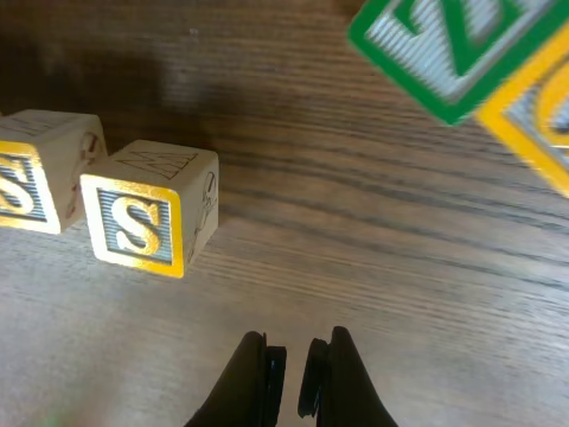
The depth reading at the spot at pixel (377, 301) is 5.6 inches.
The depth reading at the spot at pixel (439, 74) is 3.0 inches.
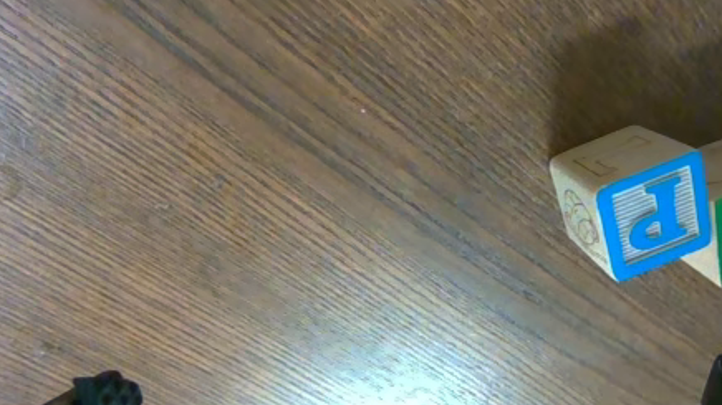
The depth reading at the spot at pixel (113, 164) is 6.0 inches.
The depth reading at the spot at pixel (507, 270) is 6.8 inches.
